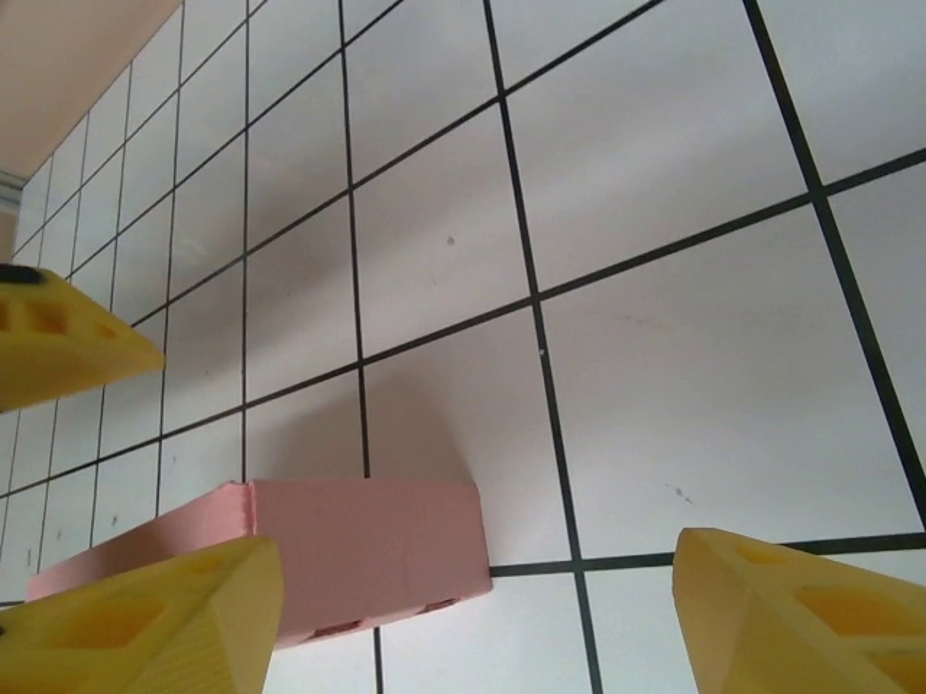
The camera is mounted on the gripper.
<question>How far would the fingers have to move in a straight line to touch the pink box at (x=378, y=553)? Tell me briefly.</question>
<answer>roughly 92 mm</answer>
